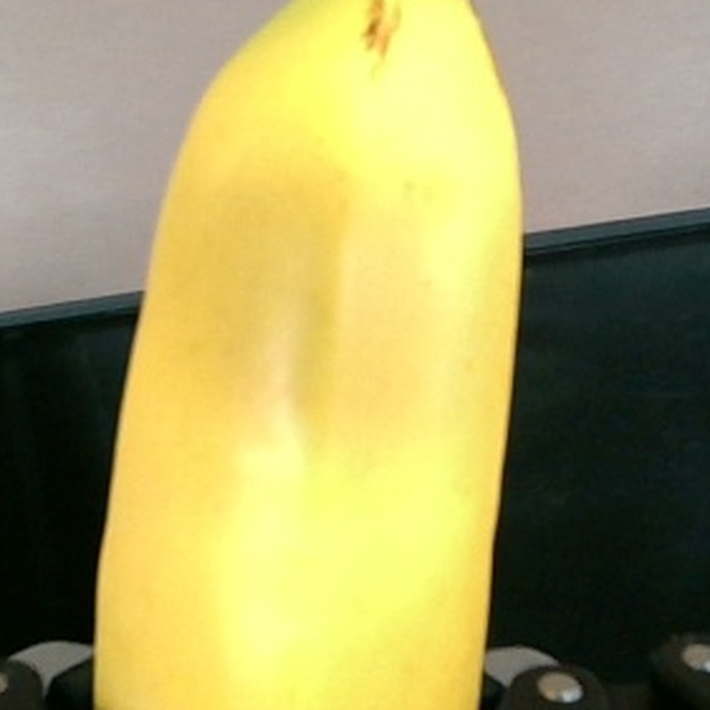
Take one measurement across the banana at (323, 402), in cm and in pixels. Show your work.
Actual span ≈ 4.4 cm
Opposite edges: (126, 381), (508, 422)
Span in the image = √((508 − 126)² + (422 − 381)²) = 384 px
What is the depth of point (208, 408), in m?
0.10
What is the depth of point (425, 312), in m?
0.10
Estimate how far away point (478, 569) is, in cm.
10.8
